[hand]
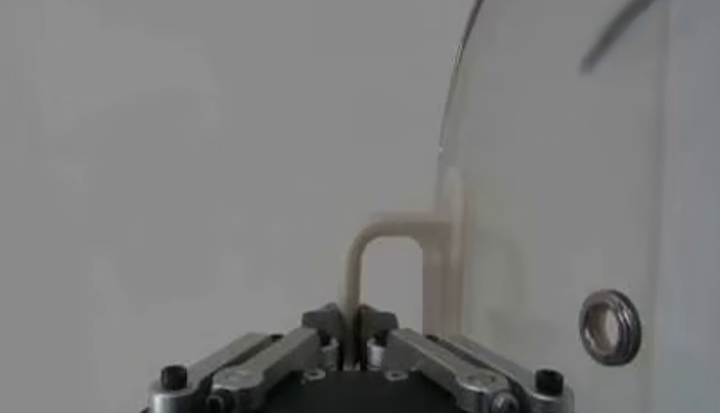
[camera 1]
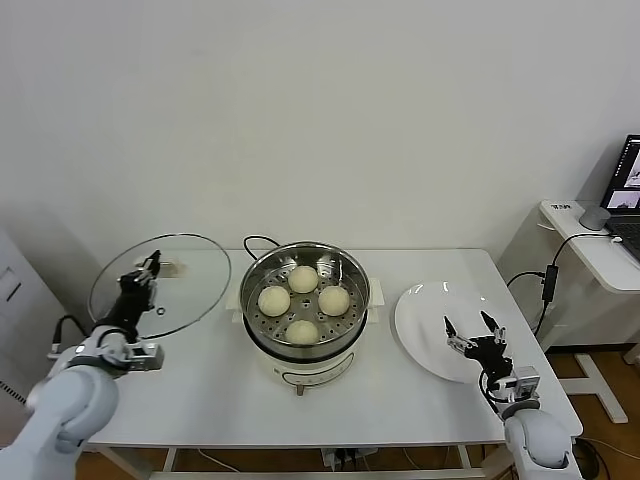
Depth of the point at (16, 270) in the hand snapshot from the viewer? Roughly 0.532 m
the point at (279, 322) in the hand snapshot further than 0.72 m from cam No
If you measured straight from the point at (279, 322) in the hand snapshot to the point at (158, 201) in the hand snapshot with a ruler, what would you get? Roughly 0.165 m
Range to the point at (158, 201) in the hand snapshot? Roughly 0.533 m
